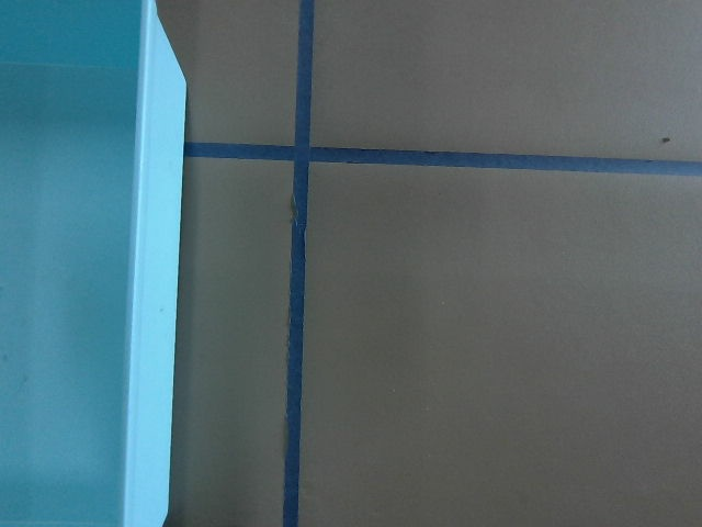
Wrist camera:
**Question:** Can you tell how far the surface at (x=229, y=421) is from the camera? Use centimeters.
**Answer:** about 34.4 centimeters

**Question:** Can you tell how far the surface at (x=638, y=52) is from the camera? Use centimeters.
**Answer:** about 36.6 centimeters

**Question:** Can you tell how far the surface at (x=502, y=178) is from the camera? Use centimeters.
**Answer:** about 35.8 centimeters

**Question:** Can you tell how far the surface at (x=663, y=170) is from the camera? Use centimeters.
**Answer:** about 36.5 centimeters

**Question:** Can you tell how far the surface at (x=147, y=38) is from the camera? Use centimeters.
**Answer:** about 23.6 centimeters

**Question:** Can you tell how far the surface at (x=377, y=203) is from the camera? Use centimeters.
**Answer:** about 35.3 centimeters

